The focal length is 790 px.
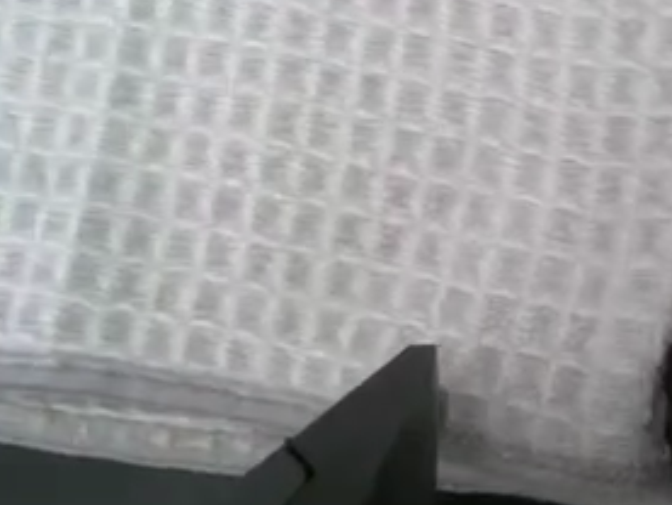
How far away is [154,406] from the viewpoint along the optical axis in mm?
125

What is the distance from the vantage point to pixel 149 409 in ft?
0.409

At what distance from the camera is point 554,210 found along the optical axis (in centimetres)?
11.1

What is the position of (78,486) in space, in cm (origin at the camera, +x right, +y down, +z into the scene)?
(-4.0, 3.7, 13.4)

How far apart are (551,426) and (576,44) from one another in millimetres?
56

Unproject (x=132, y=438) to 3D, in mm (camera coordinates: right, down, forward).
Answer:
(-30, 28, 125)

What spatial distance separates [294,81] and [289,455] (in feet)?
0.211

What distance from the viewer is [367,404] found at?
8.5cm

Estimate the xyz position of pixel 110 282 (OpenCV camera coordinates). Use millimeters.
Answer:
(-33, 4, 125)

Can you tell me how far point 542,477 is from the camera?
0.358 ft

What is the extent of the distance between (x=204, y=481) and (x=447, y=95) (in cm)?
7.1

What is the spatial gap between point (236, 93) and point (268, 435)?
5.1cm

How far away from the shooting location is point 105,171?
0.414 ft

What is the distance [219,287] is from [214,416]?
0.019 m

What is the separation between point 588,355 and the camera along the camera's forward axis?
0.108m

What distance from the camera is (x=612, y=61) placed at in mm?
111

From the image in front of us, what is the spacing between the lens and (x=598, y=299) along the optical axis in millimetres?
108

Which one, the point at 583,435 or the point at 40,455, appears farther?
the point at 40,455
